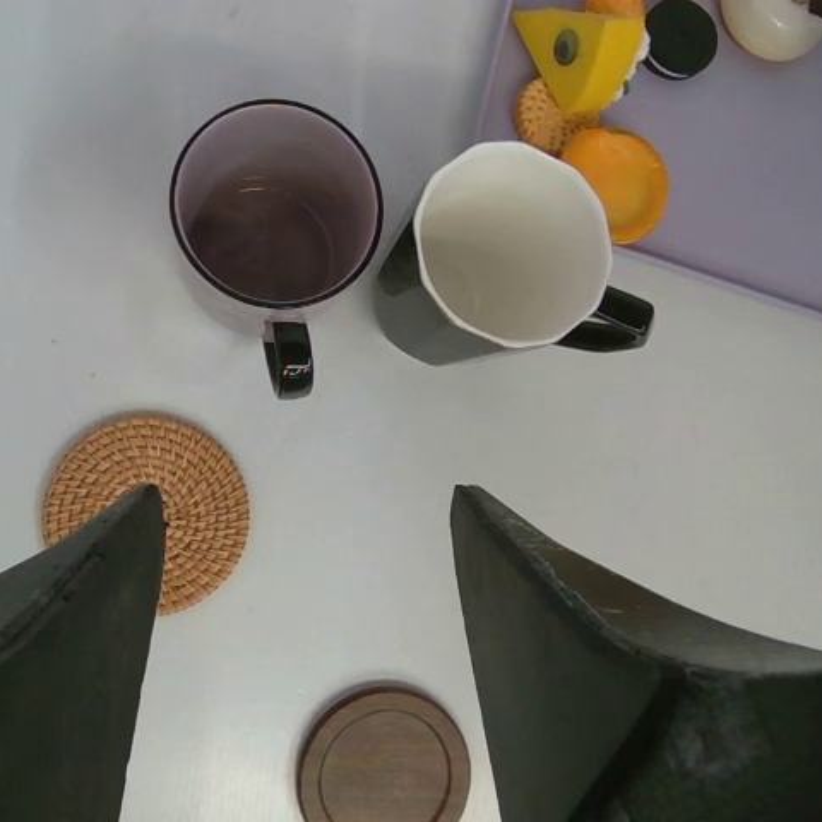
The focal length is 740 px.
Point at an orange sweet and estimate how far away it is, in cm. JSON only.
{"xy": [612, 154], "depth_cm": 39.5}
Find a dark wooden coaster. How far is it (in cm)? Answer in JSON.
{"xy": [384, 754], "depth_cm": 37.4}
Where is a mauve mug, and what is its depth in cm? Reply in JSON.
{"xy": [273, 180], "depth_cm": 37.2}
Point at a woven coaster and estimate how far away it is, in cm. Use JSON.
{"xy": [137, 452], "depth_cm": 36.7}
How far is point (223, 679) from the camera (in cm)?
36.9
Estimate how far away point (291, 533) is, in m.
0.38
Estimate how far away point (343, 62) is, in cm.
40.4
